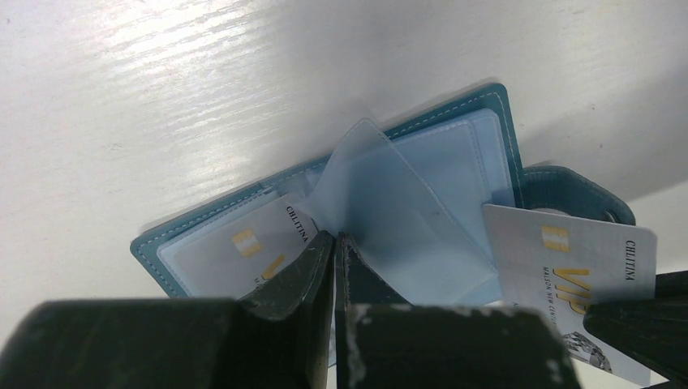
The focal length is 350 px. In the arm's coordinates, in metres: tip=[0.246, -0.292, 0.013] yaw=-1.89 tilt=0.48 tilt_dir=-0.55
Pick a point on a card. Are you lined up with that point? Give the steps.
Card: at (233, 253)
Going straight down, the gripper lands at: (336, 232)
Error right in the picture: about -0.043 m
Error up in the picture: about -0.003 m
Picture right, in the arm's axes = (cos(yaw), sin(yaw)) = (cos(-1.89), sin(-1.89)) = (-0.314, -0.949)
Picture up, in the arm's axes = (-sin(yaw), cos(yaw)) = (0.949, -0.314)
Move = error right * picture right + error up * picture up = -0.043 * (-0.314, -0.949) + (-0.003) * (0.949, -0.314) = (0.011, 0.042) m
New position = tip + move = (0.246, -0.292) + (0.011, 0.042) = (0.257, -0.250) m
Length of the move = sqrt(0.011^2 + 0.042^2) = 0.043 m
Lined up (within 0.02 m)? 0.043 >= 0.02, so no
